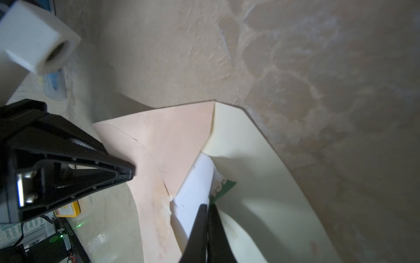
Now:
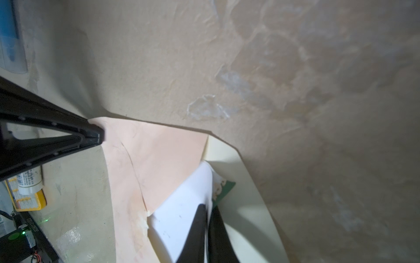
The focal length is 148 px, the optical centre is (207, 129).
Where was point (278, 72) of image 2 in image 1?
[290, 109]
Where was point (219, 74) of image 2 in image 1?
[233, 108]
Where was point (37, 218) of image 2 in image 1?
[72, 223]
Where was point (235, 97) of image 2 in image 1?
[248, 129]
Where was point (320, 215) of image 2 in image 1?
[342, 251]
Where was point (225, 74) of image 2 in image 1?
[238, 108]
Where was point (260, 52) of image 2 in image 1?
[271, 90]
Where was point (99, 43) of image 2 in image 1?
[125, 76]
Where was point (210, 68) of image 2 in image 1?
[224, 102]
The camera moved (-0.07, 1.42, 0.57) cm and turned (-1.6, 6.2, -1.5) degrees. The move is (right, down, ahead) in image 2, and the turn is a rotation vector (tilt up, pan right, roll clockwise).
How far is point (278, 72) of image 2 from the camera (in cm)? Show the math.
In image 1: (290, 109)
Lens distortion: small
With the camera's turn undone = (290, 109) rotated by (1.6, -6.2, 1.5) degrees = (271, 108)
Disparity in y = 108 − 72 = 36 px
Pixels from centre = 108 − 129 = -21 px
Depth = (focal length × move down − pixels from centre × move ahead) / disparity = (148 × 1.42 − (-21) × 0.57) / 36 = (210.16 − (-11.97)) / 36 = 222.13 / 36 = 6.2 cm
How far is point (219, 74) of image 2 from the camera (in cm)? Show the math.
In image 1: (233, 108)
Lens distortion: small
With the camera's turn undone = (233, 108) rotated by (1.6, -6.2, 1.5) degrees = (217, 105)
Disparity in y = 105 − 74 = 31 px
Pixels from centre = 105 − 129 = -24 px
Depth = (focal length × move down − pixels from centre × move ahead) / disparity = (148 × 1.42 − (-24) × 0.57) / 31 = (210.16 − (-13.68)) / 31 = 223.84 / 31 = 7.2 cm
